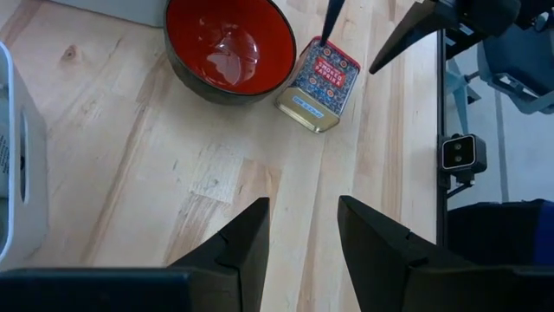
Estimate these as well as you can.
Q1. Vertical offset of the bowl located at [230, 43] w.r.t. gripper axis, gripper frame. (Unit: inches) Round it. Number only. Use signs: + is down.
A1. -3

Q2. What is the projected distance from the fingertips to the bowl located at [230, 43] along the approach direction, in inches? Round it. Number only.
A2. 8

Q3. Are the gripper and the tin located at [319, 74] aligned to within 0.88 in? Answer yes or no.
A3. no

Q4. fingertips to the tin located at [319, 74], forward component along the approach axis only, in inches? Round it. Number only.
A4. 8

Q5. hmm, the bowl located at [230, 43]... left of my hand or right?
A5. left

